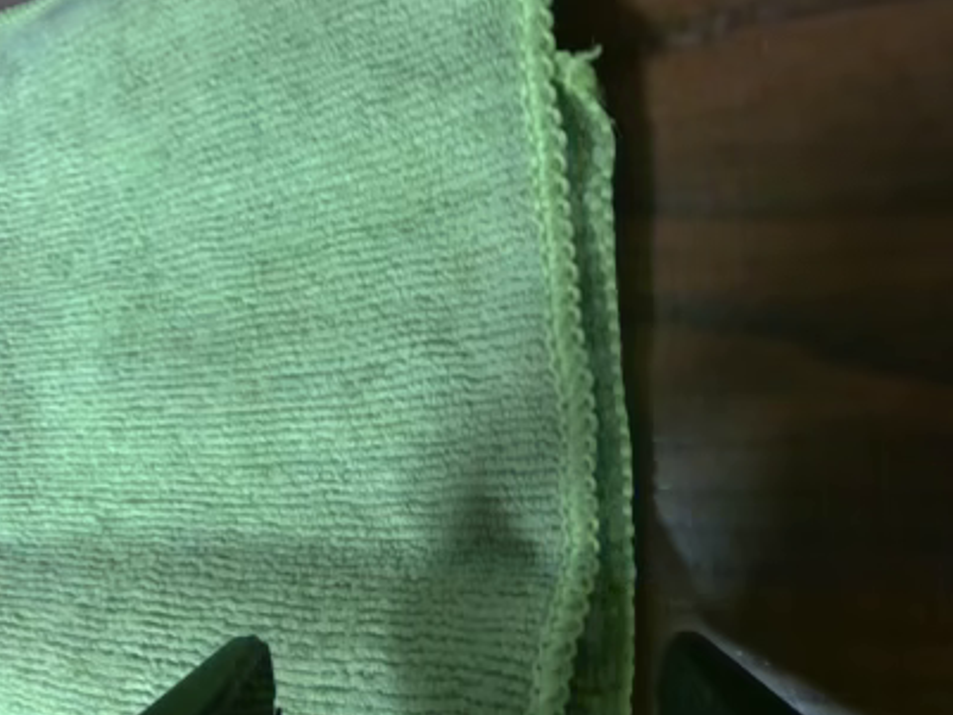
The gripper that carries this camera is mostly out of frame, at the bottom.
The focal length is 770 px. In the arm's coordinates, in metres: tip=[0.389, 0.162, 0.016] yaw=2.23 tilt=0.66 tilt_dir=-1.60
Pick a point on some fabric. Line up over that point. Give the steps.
Fabric: pixel (169, 397)
Going straight down, the gripper lands at: (500, 663)
Offset right in the image ≈ -0.071 m
Offset up in the image ≈ 0.035 m
Image right, in the arm's axes = (cos(yaw), sin(yaw)) = (cos(2.23), sin(2.23)) = (-0.612, 0.790)
Image up, in the arm's axes = (-sin(yaw), cos(yaw)) = (-0.790, -0.612)
Move = offset right * image right + offset up * image up = -0.071 * (-0.612, 0.790) + 0.035 * (-0.790, -0.612) = (0.016, -0.078) m
Target = tip + move = (0.389, 0.162) + (0.016, -0.078) = (0.405, 0.084) m
Length of the move = sqrt(0.016^2 + (-0.078)^2) = 0.080 m
Lined up before moving (within 0.02 m)? 0.080 >= 0.02, so no
